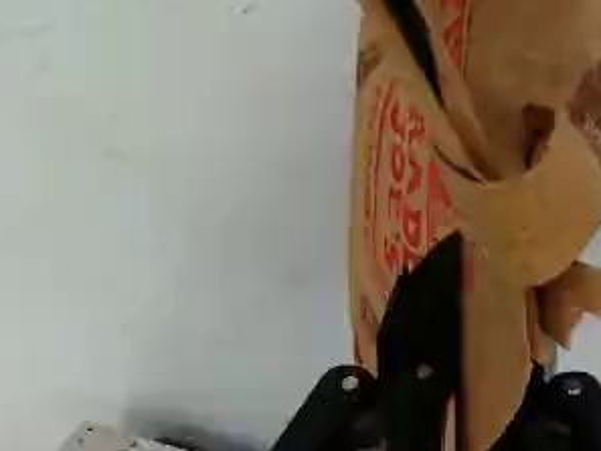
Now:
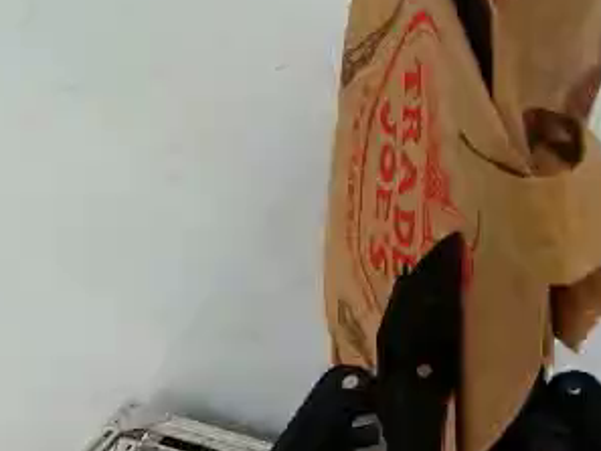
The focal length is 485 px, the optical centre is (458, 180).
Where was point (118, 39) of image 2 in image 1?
out of view
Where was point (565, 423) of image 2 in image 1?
on the gripper
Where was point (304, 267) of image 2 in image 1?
[291, 267]
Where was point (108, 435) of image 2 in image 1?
out of view
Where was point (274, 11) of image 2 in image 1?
out of view
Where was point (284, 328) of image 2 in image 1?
[269, 337]
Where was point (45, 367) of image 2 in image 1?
out of view
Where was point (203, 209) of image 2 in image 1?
[161, 194]
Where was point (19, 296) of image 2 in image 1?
out of view
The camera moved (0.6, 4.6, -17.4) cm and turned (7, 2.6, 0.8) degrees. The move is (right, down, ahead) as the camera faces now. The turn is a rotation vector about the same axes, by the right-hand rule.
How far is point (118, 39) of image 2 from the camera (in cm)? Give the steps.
In image 1: out of view, so can't triangulate
Depth by eye ≈ 67.5 cm
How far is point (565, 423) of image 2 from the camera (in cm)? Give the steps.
In image 1: it moves with the camera, so can't triangulate
Depth by eye ≈ 12.0 cm
